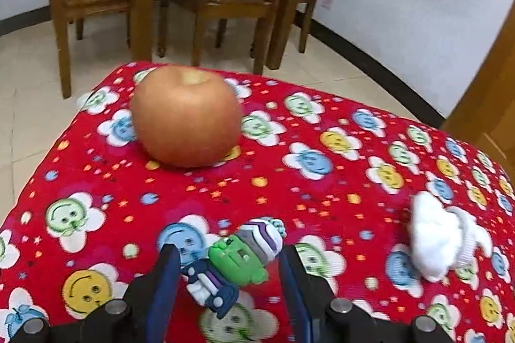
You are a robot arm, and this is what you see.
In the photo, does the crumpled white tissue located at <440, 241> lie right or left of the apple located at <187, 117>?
right
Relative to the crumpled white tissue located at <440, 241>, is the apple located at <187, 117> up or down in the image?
up
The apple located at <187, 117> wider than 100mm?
no
